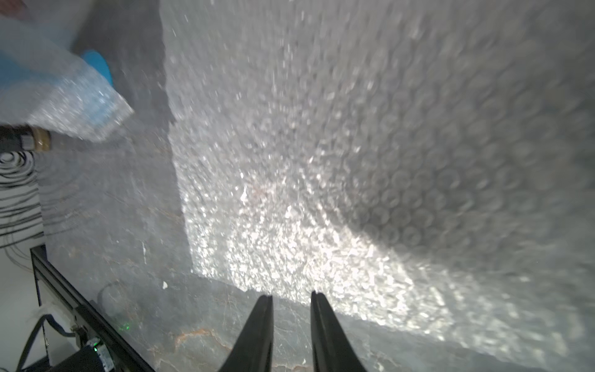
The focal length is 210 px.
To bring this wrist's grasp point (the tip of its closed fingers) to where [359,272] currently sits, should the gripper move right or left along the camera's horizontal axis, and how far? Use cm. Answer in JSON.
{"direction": "right", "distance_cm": 4.2}

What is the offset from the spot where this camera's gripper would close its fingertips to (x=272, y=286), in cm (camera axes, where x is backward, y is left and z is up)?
(-7.0, 1.6, -2.4)

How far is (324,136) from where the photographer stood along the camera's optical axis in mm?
129

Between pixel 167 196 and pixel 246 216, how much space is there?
9.9 cm

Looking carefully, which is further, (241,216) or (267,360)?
(241,216)

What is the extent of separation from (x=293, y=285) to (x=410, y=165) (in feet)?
0.36

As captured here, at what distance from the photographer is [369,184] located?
121 millimetres

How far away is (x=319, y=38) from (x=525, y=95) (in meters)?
0.10

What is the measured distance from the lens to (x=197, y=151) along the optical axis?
180 mm

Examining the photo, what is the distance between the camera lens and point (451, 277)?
110 millimetres

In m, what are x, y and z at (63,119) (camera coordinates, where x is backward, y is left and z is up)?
(-0.221, 0.243, 0.066)

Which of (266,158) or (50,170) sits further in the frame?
(50,170)

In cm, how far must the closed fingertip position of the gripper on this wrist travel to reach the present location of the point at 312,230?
5.4

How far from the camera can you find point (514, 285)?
0.10m

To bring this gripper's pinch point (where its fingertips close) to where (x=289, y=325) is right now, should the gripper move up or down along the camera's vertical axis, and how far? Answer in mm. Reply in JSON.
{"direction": "down", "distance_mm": 52}

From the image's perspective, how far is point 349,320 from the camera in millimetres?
139

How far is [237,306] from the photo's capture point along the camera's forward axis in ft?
0.61

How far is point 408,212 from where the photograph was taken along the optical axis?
0.11 metres

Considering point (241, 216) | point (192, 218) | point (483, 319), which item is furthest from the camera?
point (192, 218)

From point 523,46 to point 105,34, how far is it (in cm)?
33.3

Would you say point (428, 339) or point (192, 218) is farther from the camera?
point (192, 218)

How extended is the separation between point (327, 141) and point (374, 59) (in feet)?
0.15

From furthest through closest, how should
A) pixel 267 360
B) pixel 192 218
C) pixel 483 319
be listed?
pixel 192 218 > pixel 483 319 > pixel 267 360

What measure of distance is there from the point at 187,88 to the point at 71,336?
1.357ft

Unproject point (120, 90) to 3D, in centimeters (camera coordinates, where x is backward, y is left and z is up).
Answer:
(-22.0, 18.2, 9.3)

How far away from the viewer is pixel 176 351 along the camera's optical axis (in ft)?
0.81

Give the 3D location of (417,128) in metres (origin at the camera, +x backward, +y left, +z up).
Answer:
(-0.107, -0.065, 0.027)
